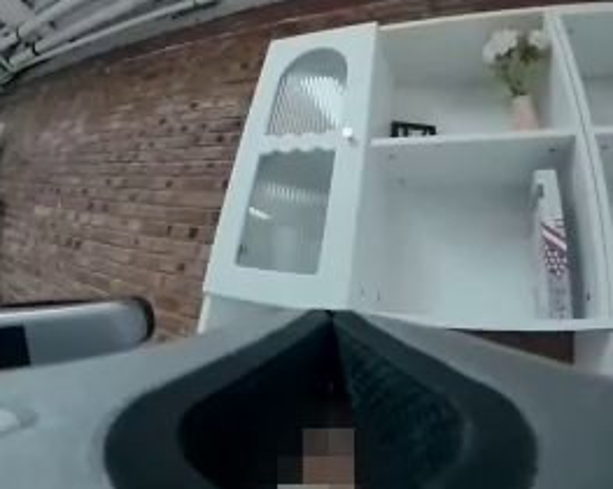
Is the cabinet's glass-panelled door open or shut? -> Shut
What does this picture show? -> A dark gripper points towards a white cabinet with a glass-panelled door and open compartments holding a few items, in front of a brick wall.
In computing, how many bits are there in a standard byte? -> Eight
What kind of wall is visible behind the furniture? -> A brick wall
Is the distance from the camera to the surface at (x=19, y=189) greater than the distance to the surface at (x=187, y=175)? True or false? -> True.
Guess how far the book at (x=548, y=243) is from the lens. Answer in cm. -> 54 cm.
